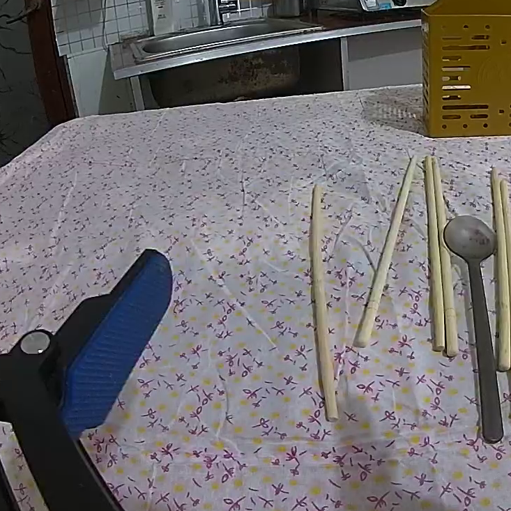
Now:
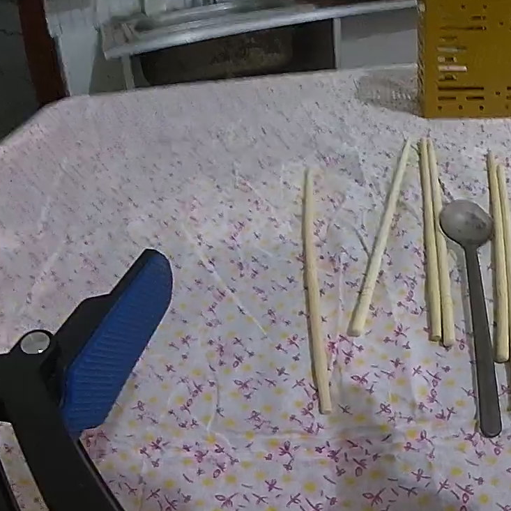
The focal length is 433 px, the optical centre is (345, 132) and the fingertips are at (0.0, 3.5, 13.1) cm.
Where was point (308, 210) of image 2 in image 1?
[315, 227]
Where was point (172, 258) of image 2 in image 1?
[181, 270]
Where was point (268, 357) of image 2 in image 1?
[276, 367]
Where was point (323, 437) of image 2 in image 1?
[329, 443]
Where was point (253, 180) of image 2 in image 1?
[262, 198]
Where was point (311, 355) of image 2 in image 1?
[318, 365]
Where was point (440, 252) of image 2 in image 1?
[444, 267]
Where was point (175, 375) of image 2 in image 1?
[185, 384]
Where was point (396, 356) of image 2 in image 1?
[401, 366]
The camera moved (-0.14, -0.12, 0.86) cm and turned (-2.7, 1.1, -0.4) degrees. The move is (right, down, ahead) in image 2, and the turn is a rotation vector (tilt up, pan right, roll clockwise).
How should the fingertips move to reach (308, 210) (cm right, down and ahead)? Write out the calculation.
Same point in image 1: (315, 227)
Lens distortion: small
With the camera's turn undone = (315, 227) rotated by (2.7, -1.1, 0.4) degrees = (306, 206)
Shift in y = 206 - 210 = -4 px, too small to triangulate
Depth by eye: about 29.8 cm
Right of the camera = (x - centre x) * depth / focal length = (308 - 345) * 29.8 / 433 = -2.5 cm
Down from the camera = (y - centre y) * depth / focal length = (210 - 132) * 29.8 / 433 = 5.4 cm
Offset = (right, down, depth) - fingertips = (-2.5, 5.4, 29.8) - (0.0, 3.5, 13.1) = (-2.5, 1.9, 16.7) cm
Between the fingers? no
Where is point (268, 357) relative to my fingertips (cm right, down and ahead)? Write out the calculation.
Same point in image 1: (276, 367)
Lens distortion: too large to triangulate
Depth by eye: about 18.6 cm
Right of the camera: about -3.7 cm
Down from the camera: about 10.8 cm
Offset = (right, down, depth) - fingertips = (-3.7, 10.8, 18.6) - (0.0, 3.5, 13.1) = (-3.7, 7.3, 5.5) cm
Between the fingers? no
